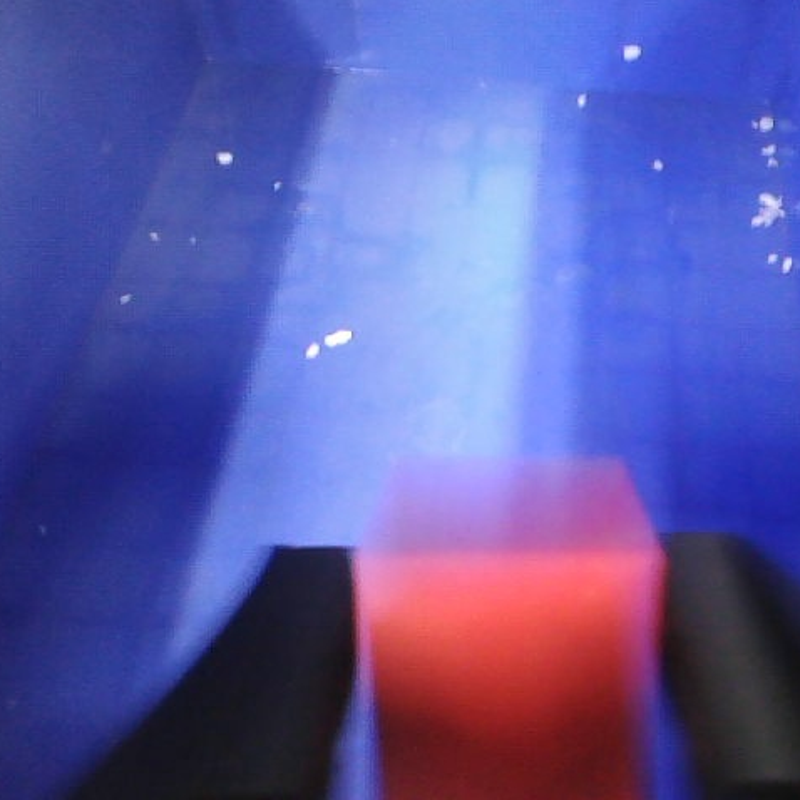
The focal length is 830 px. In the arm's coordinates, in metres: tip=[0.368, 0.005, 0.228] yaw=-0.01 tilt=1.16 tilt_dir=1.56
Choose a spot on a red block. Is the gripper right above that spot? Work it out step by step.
Red block: pixel (509, 640)
Spot straight below the gripper: (498, 577)
Offset right in the picture ~ 0.000 m
Offset up in the picture ~ -0.019 m
Picture right, in the arm's axes = (cos(yaw), sin(yaw)) = (cos(-0.01), sin(-0.01)) = (1.000, -0.010)
Picture up, in the arm's axes = (-sin(yaw), cos(yaw)) = (0.010, 1.000)
Move = offset right * picture right + offset up * picture up = 0.000 * (1.000, -0.010) + (-0.019) * (0.010, 1.000) = (0.000, -0.019) m
New position = tip + move = (0.368, 0.005) + (0.000, -0.019) = (0.368, -0.014) m
Length of the move = sqrt(0.000**2 + (-0.019)**2) = 0.019 m
Lined up (within 0.02 m)? 0.019 < 0.02, so yes
